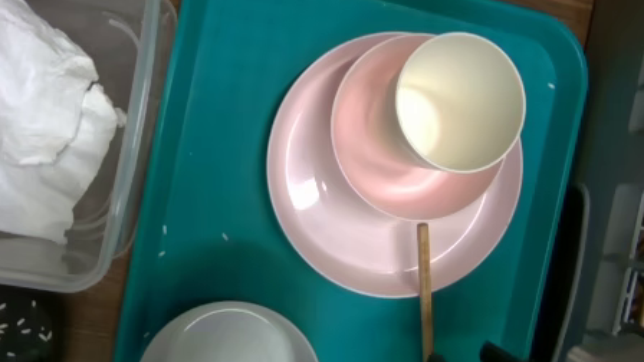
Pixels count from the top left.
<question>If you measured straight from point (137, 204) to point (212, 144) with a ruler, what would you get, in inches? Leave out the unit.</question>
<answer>3</answer>
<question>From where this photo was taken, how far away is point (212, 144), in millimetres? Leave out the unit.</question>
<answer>330</answer>
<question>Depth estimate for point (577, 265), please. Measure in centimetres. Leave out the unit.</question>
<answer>35</answer>
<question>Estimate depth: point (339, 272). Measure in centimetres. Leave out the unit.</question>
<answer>33</answer>
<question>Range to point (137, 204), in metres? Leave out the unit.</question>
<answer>0.31</answer>
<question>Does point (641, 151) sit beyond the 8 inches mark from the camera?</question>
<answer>yes</answer>
